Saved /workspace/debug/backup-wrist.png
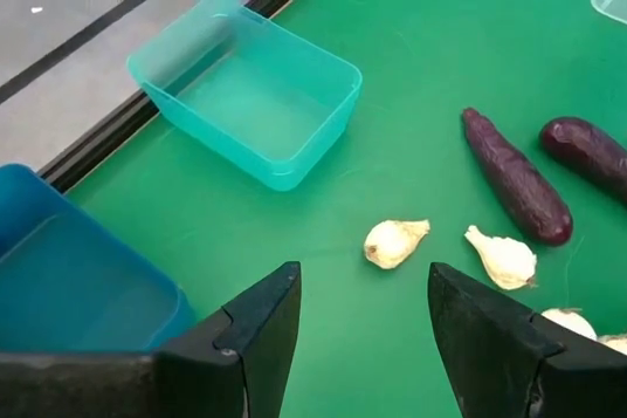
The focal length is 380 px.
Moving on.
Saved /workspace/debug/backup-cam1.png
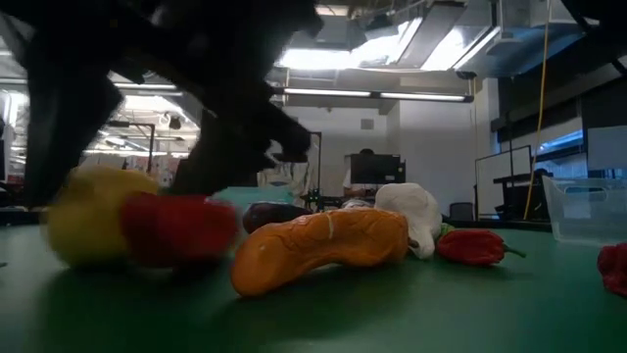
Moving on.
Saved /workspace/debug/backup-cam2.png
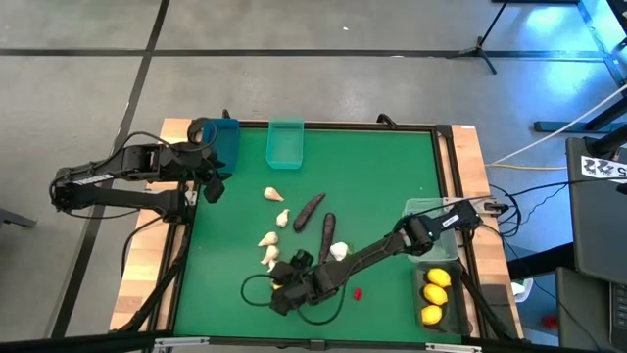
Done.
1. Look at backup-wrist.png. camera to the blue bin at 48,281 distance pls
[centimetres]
30cm
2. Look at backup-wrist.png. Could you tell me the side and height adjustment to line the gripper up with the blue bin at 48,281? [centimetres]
Left: 24cm, then down: 10cm
